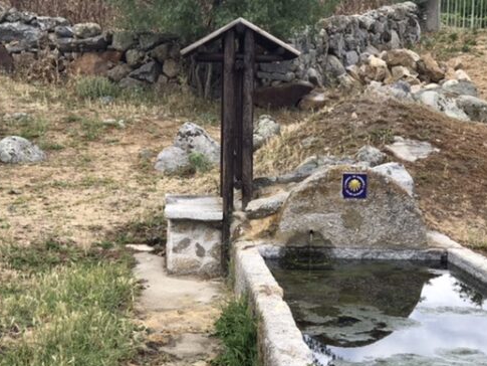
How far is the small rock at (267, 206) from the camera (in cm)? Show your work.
Endpoints: (244, 210), (288, 196)
Physical size ≈ 39.3 cm
Size in pixels = √((288 - 244)² + (210 - 196)²) = 46 px
Focal length ≈ 770 px
Distance = focal length × physical size / size in pixels = 770 × 39.3 / 46 = 657.8 cm
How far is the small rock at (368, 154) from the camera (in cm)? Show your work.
Endpoints: (356, 152), (385, 160)
Physical size ≈ 31.1 cm
Size in pixels = √((385 - 356)² + (160 - 152)²) = 30 px
Distance = focal length × physical size / size in pixels = 770 × 31.1 / 30 = 798.2 cm
